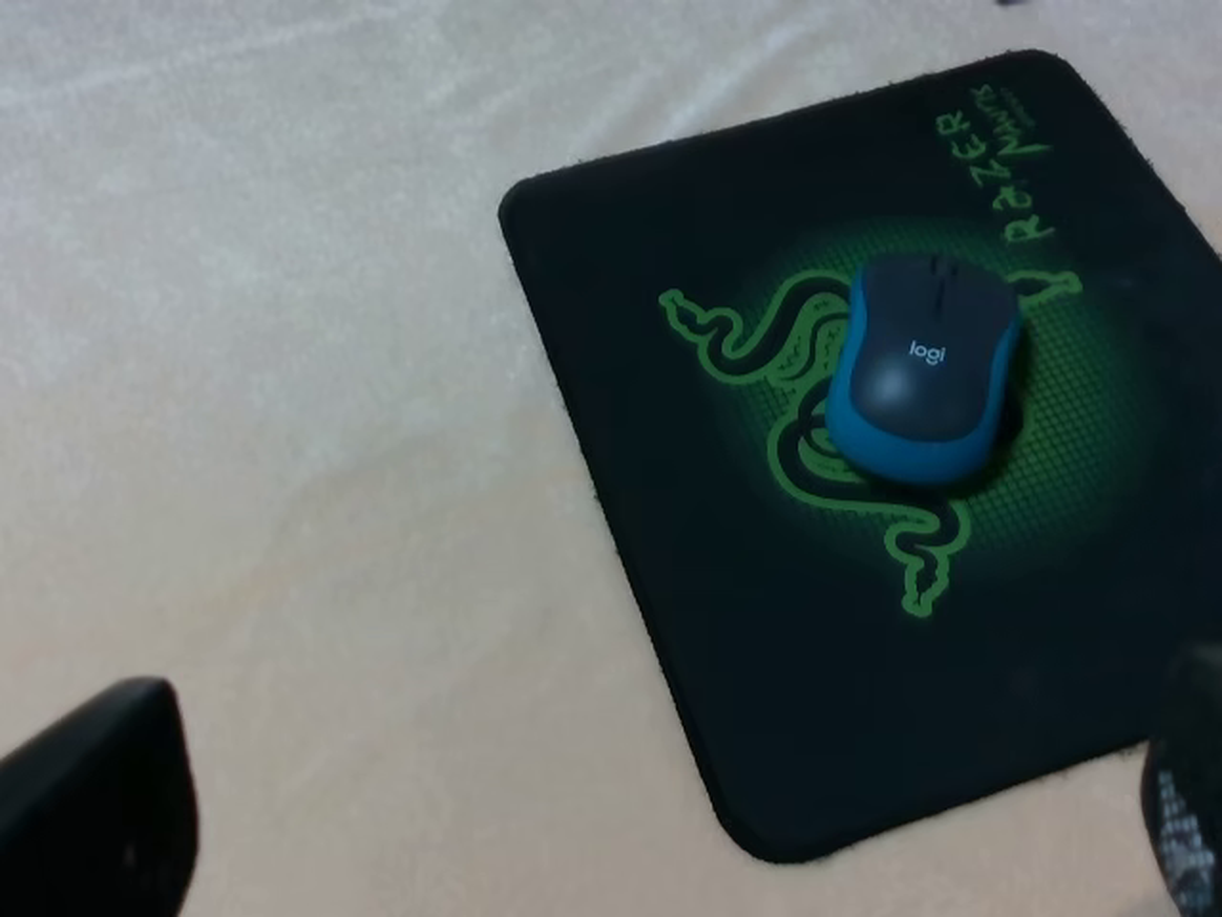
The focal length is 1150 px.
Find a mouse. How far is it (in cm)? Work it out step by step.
Location: (927, 365)
Edge pixels: (842, 351), (1004, 386)
Span in the image = sqrt((1004 - 842)**2 + (386 - 351)**2) = 166 px
Actual span ~ 5.2 cm
Distance = focal length * actual span / span in the image = 1150 * 5.2 / 166 = 36.0 cm
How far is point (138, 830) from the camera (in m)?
0.092
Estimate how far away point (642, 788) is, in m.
0.341
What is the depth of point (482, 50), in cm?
50.3
